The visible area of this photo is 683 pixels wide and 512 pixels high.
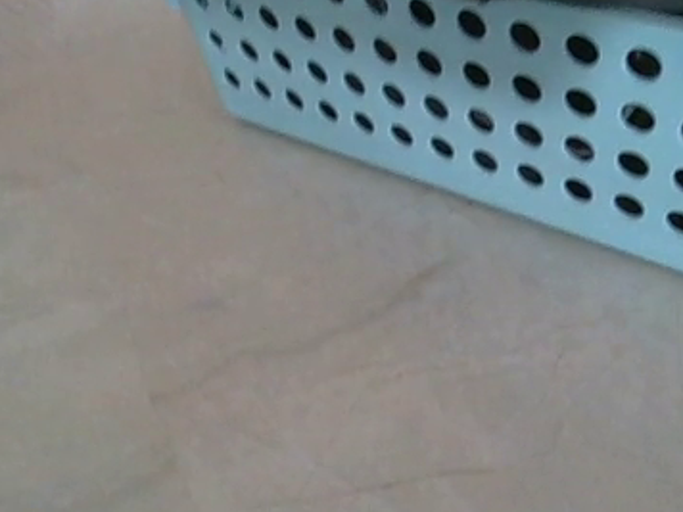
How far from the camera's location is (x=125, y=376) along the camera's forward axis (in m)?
0.22

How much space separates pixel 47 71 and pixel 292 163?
14.6 centimetres

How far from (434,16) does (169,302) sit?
117 mm

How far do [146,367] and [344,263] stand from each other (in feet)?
0.22

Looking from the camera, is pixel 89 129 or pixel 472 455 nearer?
pixel 472 455

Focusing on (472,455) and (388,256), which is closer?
(472,455)

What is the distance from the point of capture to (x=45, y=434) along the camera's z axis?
0.21 m

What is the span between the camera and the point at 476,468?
0.596 ft

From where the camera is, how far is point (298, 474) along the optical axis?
0.19 meters

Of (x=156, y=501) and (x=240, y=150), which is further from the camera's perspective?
(x=240, y=150)

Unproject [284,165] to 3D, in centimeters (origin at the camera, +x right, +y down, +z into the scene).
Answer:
(-2.0, -3.3, 27.7)

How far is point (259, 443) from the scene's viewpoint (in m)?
0.20

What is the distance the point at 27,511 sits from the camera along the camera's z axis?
0.649 ft

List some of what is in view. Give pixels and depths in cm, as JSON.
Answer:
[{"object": "basket wall", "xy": [616, 133], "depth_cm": 18.4}]

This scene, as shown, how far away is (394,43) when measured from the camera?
21.0 centimetres

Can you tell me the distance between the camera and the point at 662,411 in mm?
182

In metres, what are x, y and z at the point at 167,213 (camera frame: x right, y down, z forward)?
(-0.060, -0.015, 0.269)

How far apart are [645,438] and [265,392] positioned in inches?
3.96
